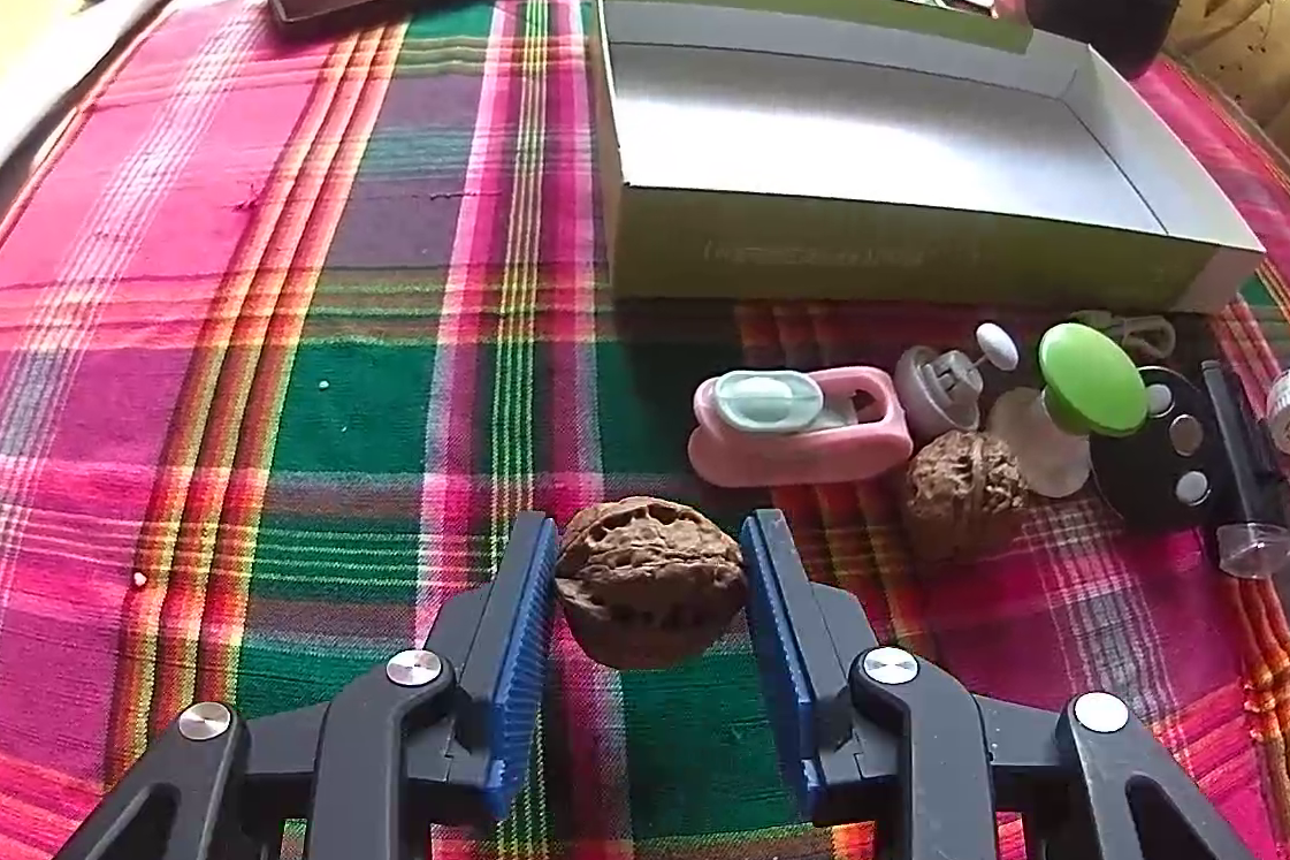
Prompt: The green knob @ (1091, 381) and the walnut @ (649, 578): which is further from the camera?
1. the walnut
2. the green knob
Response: 2

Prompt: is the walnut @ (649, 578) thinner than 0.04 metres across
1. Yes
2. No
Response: 1

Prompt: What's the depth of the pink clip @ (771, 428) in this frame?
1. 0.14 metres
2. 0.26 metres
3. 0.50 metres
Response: 1

